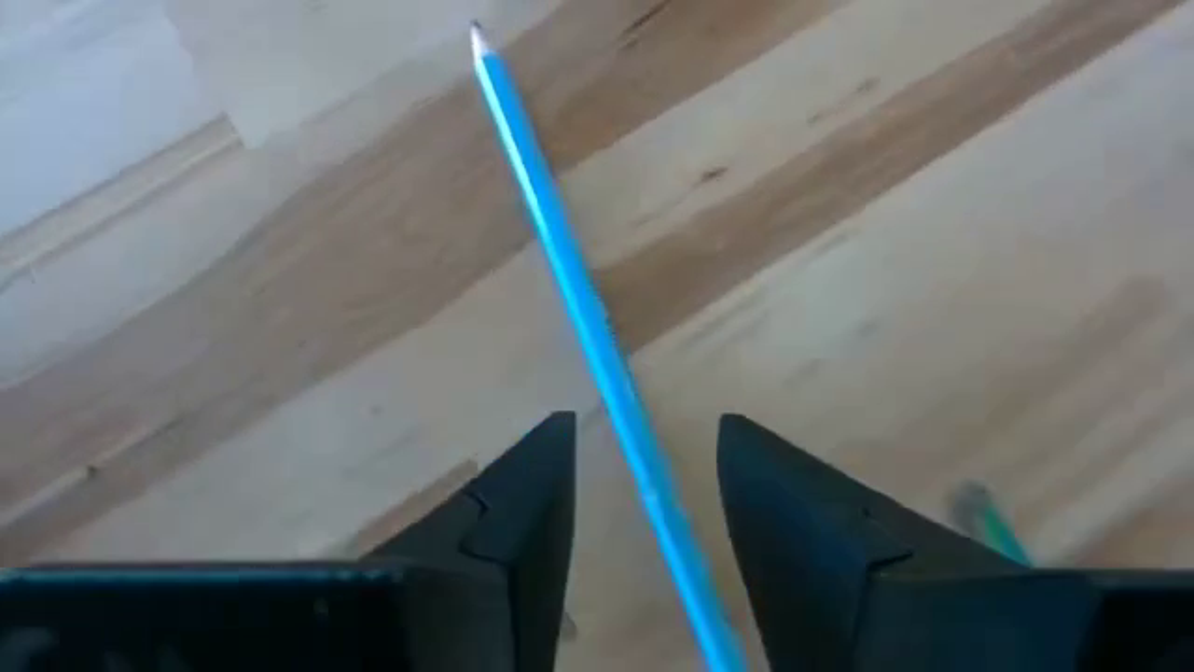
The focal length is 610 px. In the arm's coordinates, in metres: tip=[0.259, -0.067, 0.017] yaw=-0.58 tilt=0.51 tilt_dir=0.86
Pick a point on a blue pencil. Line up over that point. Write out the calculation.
Blue pencil: pixel (560, 262)
Going straight down, the gripper lands at: (641, 445)
Offset right in the image: about -0.018 m
Offset up in the image: about 0.041 m
Image right, in the arm's axes = (cos(yaw), sin(yaw)) = (cos(-0.58), sin(-0.58)) = (0.836, -0.548)
Image up, in the arm's axes = (-sin(yaw), cos(yaw)) = (0.548, 0.836)
Move = offset right * image right + offset up * image up = -0.018 * (0.836, -0.548) + 0.041 * (0.548, 0.836) = (0.007, 0.044) m
Target = tip + move = (0.259, -0.067) + (0.007, 0.044) = (0.266, -0.023) m
Length of the move = sqrt(0.007^2 + 0.044^2) = 0.045 m
Lined up before the move (within 0.02 m)? 0.045 >= 0.02, so no
